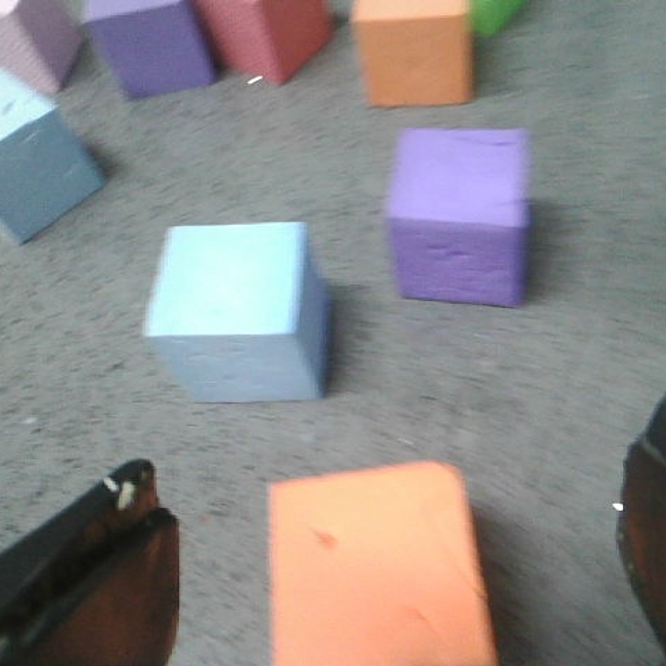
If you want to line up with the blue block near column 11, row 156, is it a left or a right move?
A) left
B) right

A) left

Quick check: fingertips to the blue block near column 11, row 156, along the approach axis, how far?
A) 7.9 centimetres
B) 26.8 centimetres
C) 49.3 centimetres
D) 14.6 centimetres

B) 26.8 centimetres

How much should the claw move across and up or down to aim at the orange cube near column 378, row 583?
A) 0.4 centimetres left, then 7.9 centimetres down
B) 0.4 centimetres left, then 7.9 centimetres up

A) 0.4 centimetres left, then 7.9 centimetres down

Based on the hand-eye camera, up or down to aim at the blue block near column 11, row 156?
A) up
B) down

A) up

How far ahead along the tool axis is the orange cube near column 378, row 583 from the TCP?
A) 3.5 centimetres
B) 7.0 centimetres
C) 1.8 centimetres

B) 7.0 centimetres

